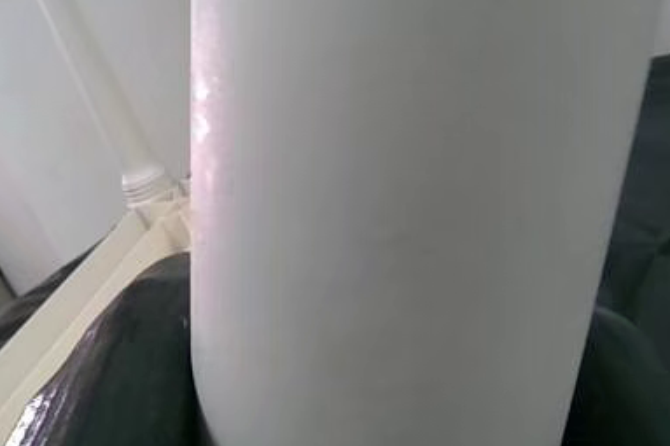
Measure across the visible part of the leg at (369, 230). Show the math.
Physical size: about 3.5 cm
Opposite edges: (195, 230), (609, 230)
Size in the image = 609 - 195 = 414 px
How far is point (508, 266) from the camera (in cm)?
5.4
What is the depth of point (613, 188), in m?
0.059
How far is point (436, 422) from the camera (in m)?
0.056
